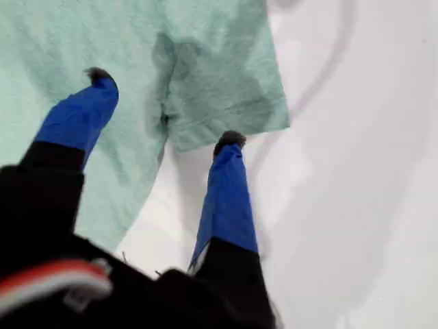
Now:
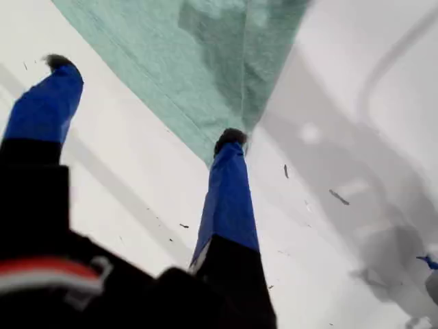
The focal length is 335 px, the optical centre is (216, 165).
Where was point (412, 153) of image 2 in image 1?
[190, 218]
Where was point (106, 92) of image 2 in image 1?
out of view
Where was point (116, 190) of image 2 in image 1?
out of view
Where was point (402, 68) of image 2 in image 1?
[169, 164]
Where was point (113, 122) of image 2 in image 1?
out of view
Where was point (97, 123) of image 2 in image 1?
out of view
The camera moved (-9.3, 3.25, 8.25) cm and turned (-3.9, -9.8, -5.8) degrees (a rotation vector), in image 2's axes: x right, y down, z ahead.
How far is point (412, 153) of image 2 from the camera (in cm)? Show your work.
In image 1: (190, 218)
Lens distortion: small
Corrected for the turn = (190, 218) rotated by (3.9, 9.8, 5.8) degrees = (243, 195)
Shift in x = 243 - 412 = -169 px
Pixels from centre = 243 - 216 = 27 px
Depth = (focal length * move right - pixels from centre * move ahead) / shift = (335 * (-9.3) - 27 * 8.25) / (-169) = (-3115.5 - 222.75) / (-169) = -3338.25 / (-169) = 19.8 cm
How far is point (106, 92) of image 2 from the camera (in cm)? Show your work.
In image 1: out of view, so can't triangulate
Depth by eye ~ 31.4 cm
